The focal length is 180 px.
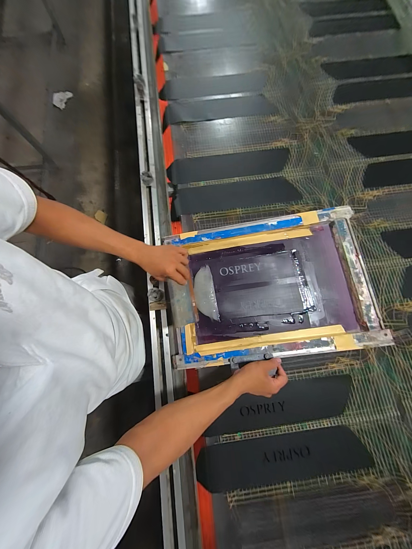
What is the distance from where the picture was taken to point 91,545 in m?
0.181

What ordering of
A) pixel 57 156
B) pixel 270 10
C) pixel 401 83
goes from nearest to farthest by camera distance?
pixel 401 83, pixel 270 10, pixel 57 156

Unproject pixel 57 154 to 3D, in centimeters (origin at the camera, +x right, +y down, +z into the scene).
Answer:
(-126.1, -101.9, 152.8)

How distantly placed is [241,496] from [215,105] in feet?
4.211

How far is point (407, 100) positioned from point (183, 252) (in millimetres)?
1147

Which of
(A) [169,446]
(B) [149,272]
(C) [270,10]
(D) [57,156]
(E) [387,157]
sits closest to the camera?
(A) [169,446]

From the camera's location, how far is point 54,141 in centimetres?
152.4

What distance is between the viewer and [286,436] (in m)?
0.488

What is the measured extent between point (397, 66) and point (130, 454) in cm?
159.1

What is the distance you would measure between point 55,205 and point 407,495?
1.059m

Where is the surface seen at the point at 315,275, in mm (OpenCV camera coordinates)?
(326, 3, 536)

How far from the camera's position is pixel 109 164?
63.33 inches

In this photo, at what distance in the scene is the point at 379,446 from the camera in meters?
0.479

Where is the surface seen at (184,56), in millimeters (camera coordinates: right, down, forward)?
(-97, -971, 803)

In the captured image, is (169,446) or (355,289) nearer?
(169,446)

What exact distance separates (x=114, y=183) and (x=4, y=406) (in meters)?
1.780

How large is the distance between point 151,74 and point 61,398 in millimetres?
1157

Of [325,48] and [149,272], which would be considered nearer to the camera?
[149,272]

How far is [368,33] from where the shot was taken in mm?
853

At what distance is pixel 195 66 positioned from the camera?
782mm

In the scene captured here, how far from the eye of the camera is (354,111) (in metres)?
0.723

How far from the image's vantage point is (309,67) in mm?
797

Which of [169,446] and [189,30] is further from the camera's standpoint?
[189,30]
